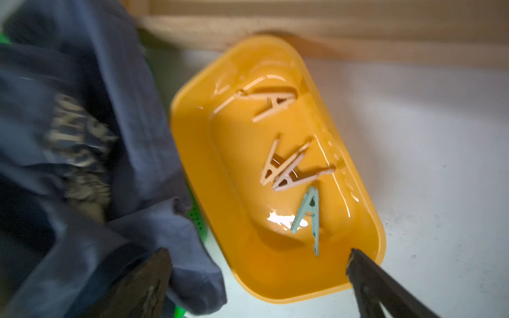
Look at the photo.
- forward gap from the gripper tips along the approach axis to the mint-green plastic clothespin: 116 millimeters
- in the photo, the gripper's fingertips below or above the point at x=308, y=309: above
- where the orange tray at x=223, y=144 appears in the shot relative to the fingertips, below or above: above
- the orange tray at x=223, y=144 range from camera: 254 millimeters
